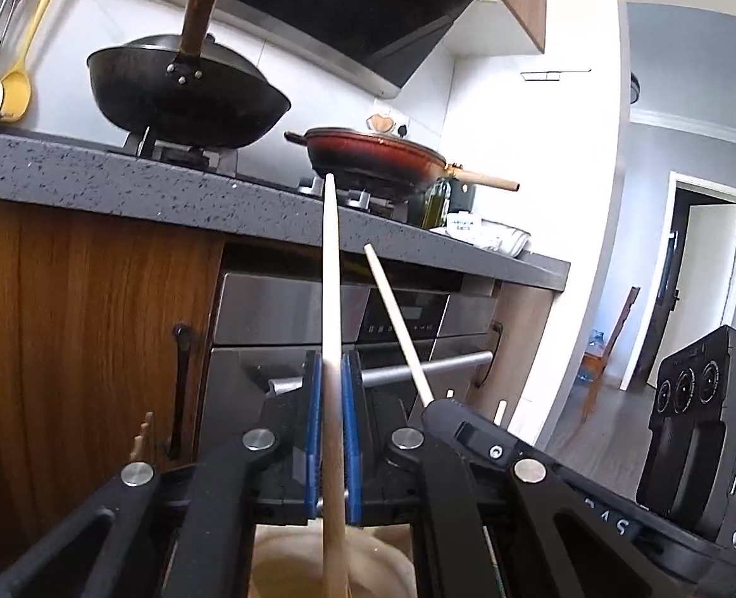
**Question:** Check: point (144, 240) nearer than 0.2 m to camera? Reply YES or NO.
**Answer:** NO

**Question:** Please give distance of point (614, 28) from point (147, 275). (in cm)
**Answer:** It comes to 144.8 cm.

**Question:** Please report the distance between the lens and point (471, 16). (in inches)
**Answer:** Somewhere near 38.8 in.

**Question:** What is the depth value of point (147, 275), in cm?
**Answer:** 29.1 cm or so.

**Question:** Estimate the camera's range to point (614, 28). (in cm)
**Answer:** Roughly 85.5 cm from the viewpoint.

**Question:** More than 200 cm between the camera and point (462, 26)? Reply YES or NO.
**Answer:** NO

